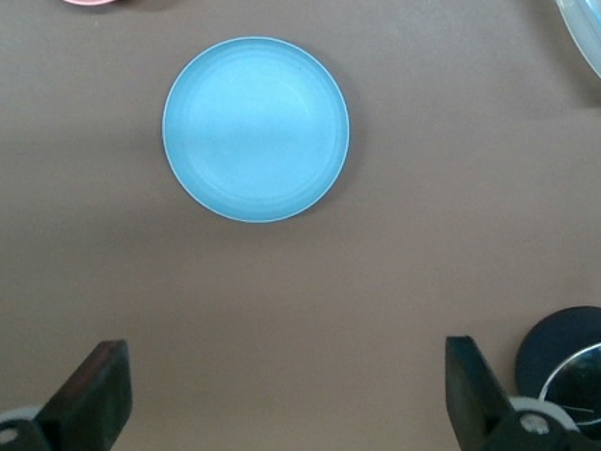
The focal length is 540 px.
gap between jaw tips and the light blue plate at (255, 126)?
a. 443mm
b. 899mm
a
